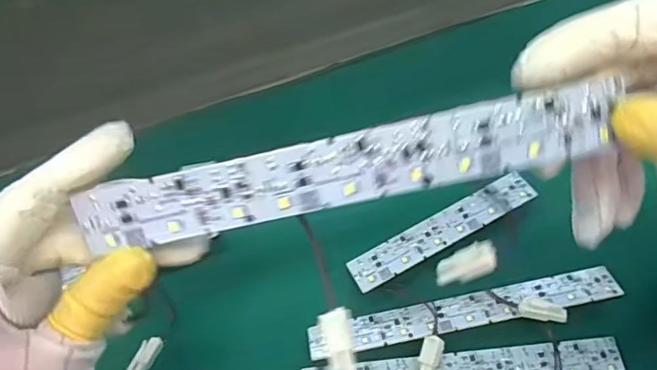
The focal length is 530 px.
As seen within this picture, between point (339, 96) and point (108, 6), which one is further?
point (108, 6)

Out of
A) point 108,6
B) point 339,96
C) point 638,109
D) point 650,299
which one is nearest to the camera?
point 638,109

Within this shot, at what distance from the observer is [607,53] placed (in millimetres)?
166

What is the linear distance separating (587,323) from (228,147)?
25.7 cm

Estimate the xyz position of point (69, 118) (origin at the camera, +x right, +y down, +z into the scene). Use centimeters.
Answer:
(-22.6, -5.8, 47.0)

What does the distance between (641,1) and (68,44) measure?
0.462 meters

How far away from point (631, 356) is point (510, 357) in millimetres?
72

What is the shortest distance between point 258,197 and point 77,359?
0.084 m

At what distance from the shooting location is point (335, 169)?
182 mm

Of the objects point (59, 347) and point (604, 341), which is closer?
point (59, 347)

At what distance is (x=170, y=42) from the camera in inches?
21.35

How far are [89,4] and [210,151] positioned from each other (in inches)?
9.50

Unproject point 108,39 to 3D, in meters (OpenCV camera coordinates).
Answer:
(-0.207, -0.137, 0.504)

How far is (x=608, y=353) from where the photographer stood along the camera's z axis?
31.2 centimetres

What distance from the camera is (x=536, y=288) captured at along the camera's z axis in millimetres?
322

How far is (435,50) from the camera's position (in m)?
0.381

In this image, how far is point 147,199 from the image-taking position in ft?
0.615

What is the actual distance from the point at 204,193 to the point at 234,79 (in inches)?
15.98

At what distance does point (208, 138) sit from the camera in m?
0.358

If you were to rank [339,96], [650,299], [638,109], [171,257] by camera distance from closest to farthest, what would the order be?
[638,109]
[171,257]
[650,299]
[339,96]

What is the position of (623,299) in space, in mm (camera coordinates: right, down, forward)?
(180, 70, 313)

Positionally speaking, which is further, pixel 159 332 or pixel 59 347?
pixel 159 332

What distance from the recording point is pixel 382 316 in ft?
1.061
